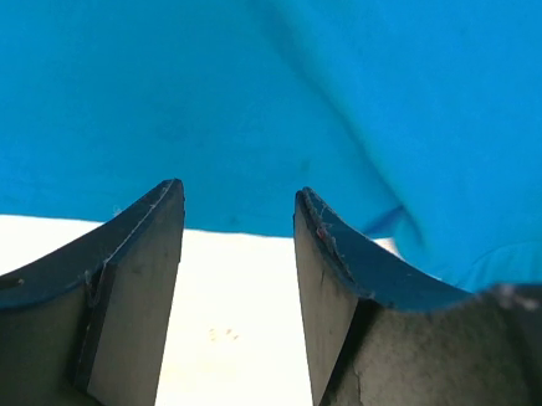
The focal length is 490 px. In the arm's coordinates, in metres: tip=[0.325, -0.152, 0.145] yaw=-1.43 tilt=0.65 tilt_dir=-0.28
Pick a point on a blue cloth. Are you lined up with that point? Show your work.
Blue cloth: at (395, 25)
Where the gripper would land if lowered vertically: (178, 104)
Offset right in the picture ≈ 0.129 m
Offset up in the picture ≈ 0.040 m
Picture right, in the arm's axes = (cos(yaw), sin(yaw)) = (cos(-1.43), sin(-1.43)) = (0.140, -0.990)
Picture up, in the arm's axes = (-sin(yaw), cos(yaw)) = (0.990, 0.140)
Move = offset right × picture right + offset up × picture up = 0.129 × (0.140, -0.990) + 0.040 × (0.990, 0.140) = (0.058, -0.122) m
Goal = tip + move = (0.325, -0.152) + (0.058, -0.122) = (0.383, -0.274) m
Length of the move = √(0.058² + (-0.122)²) = 0.135 m
Lined up (within 0.02 m)? 0.135 ≥ 0.02, so no
